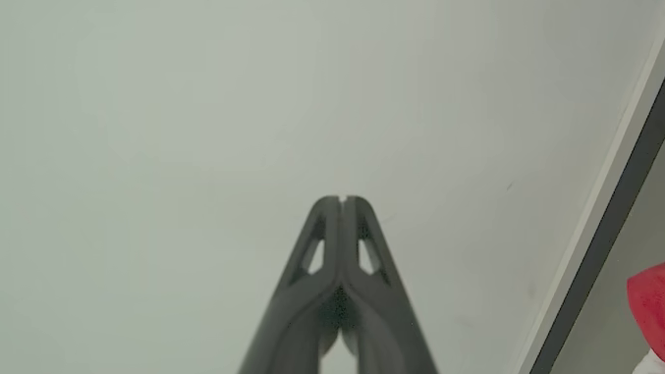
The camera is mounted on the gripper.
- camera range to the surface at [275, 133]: 61.8 cm
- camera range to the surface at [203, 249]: 71.8 cm
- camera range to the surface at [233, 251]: 72.2 cm
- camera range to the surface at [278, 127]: 61.3 cm
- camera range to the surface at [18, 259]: 71.2 cm
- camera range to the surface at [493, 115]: 61.1 cm
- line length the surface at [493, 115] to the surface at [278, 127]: 27.6 cm
